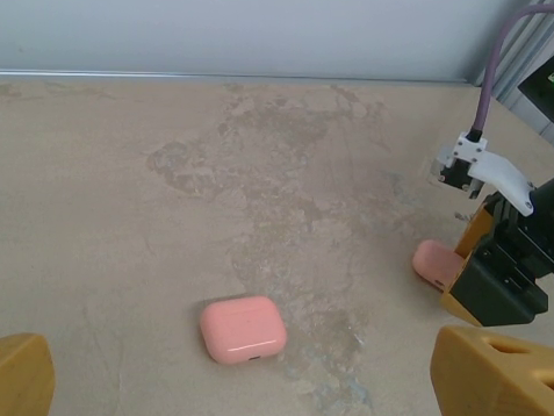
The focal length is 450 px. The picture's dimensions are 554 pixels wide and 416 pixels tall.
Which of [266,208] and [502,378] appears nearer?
[502,378]

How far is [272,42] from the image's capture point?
0.690 metres

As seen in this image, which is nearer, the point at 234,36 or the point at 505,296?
the point at 505,296

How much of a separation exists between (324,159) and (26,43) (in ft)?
1.307

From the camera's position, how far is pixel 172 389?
0.964 feet

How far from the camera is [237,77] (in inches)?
23.98

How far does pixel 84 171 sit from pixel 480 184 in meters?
0.336

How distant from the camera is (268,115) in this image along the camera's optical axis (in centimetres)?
55.9

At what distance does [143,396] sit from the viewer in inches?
11.20

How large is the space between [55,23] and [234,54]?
0.258 metres

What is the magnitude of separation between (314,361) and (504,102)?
0.741 m

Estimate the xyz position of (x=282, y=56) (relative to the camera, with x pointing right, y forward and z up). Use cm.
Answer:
(0.9, 72.0, 24.4)

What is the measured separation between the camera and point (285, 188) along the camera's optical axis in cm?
47.1

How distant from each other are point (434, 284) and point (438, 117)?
347 mm

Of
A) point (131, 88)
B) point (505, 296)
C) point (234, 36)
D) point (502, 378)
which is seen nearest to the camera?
point (502, 378)

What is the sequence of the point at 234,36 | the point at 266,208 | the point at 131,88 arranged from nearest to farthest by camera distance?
the point at 266,208 → the point at 131,88 → the point at 234,36

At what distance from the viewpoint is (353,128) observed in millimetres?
602

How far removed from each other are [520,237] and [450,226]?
17.0 centimetres

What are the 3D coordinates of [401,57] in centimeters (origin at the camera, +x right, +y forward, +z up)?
(22.8, 84.1, 27.7)

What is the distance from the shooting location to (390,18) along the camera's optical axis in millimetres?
757

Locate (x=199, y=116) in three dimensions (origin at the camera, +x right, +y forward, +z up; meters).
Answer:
(-0.090, 0.511, 0.105)

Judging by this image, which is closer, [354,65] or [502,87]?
[354,65]

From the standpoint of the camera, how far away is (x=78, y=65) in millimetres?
581
